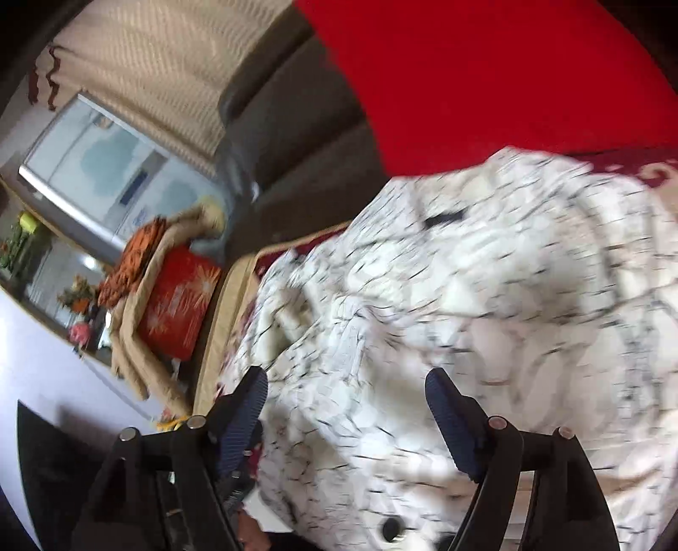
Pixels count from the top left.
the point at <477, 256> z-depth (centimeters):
20.7
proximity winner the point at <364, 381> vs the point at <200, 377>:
point at <364, 381>
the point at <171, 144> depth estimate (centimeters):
80.6
